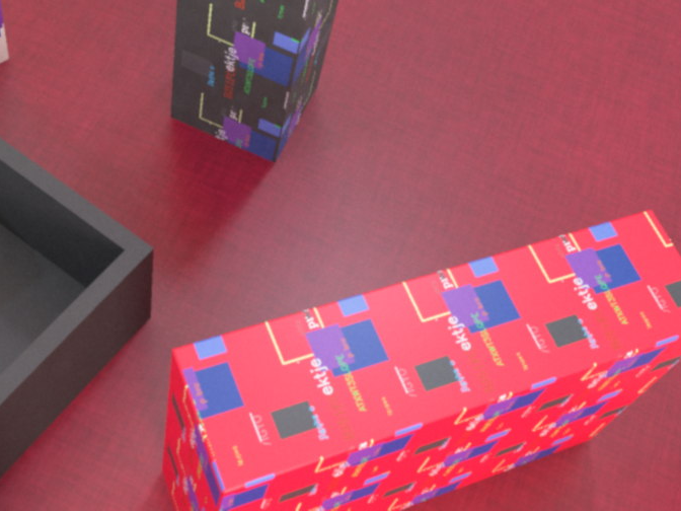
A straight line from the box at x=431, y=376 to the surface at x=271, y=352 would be 6.3cm long.
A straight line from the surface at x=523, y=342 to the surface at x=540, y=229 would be 22.4cm long.
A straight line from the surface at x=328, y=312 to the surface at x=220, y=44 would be 20.8cm long.
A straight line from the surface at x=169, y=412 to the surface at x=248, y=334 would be 6.5cm long.
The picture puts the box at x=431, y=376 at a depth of 39.7cm.
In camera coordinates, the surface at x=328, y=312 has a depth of 40.3cm.
